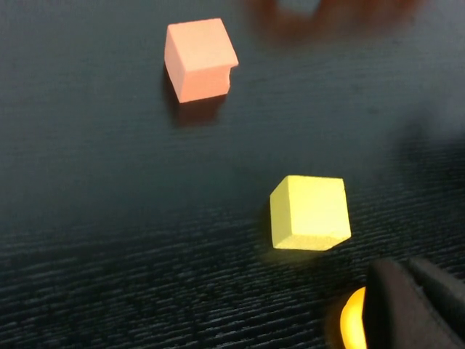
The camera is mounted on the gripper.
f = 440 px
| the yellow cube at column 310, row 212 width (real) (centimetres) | 5.0 |
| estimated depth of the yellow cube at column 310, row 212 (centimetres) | 25.7 |
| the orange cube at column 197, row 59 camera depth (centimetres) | 28.5 |
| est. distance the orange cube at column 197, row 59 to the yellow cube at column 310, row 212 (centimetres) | 12.2 |
